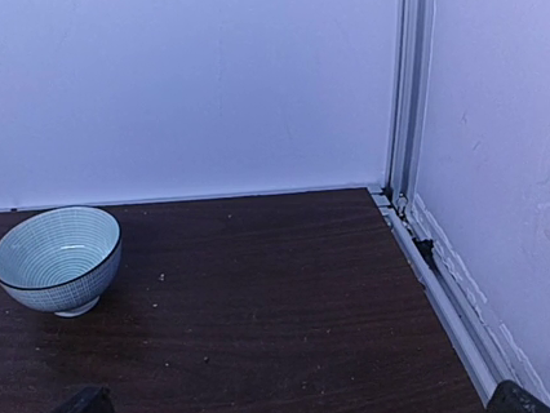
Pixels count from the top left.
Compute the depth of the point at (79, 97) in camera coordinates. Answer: 43.8 centimeters or so.
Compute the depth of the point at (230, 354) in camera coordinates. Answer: 30.3 centimeters or so.
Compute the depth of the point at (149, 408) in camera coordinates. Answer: 26.0 centimeters or so.
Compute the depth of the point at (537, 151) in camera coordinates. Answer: 27.2 centimeters or so.
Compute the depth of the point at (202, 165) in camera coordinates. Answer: 49.7 centimeters or so.
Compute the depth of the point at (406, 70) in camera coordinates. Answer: 44.1 centimeters or so.
